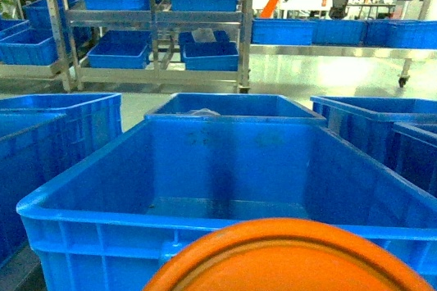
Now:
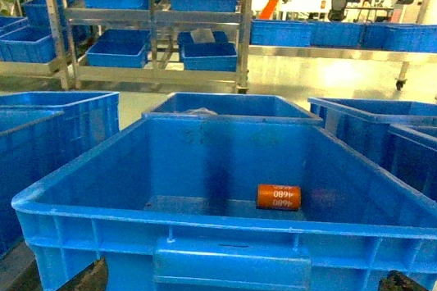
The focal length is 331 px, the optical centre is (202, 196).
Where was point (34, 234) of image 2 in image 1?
[40, 239]
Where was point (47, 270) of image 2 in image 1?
[53, 275]
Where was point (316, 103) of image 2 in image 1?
[318, 102]
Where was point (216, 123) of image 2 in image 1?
[219, 124]
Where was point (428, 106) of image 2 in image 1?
[431, 104]
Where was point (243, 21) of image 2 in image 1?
[244, 20]
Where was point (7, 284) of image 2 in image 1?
[13, 289]
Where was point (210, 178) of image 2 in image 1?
[213, 179]
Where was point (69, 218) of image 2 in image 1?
[74, 223]
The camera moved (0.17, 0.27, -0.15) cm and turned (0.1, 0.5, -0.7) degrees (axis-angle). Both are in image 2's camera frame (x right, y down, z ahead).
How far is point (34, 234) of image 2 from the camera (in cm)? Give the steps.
In image 1: (40, 239)
Lens distortion: small
Without the rotation = (40, 239) rotated by (-0.1, -0.5, 0.7) degrees = (36, 238)
Shift in y = 238 − 234 = 4 px, too small to triangulate
Depth by eye ≈ 23.8 cm
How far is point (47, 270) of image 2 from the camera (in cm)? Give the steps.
In image 1: (53, 275)
Lens distortion: small
Without the rotation = (53, 275) rotated by (-0.1, -0.5, 0.7) degrees = (48, 274)
Shift in y = 274 − 270 = 4 px, too small to triangulate
Depth by eye ≈ 25.2 cm
